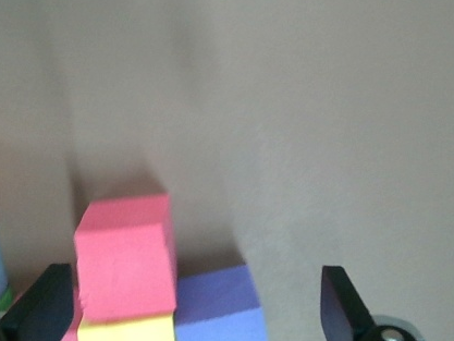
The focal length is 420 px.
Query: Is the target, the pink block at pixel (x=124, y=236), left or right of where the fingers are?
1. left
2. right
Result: 1. left
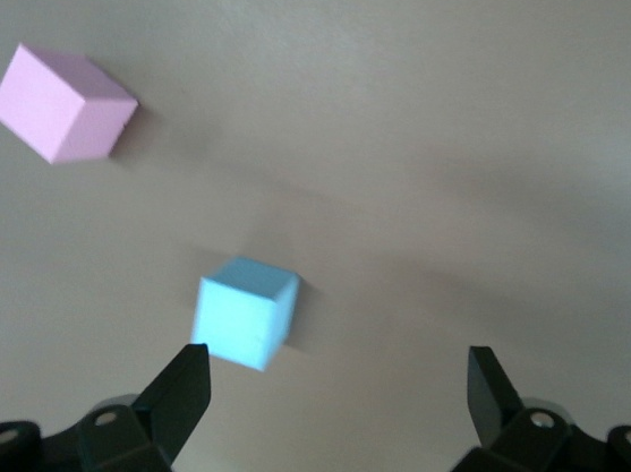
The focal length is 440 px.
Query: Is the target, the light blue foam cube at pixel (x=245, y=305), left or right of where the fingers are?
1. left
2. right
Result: 1. left
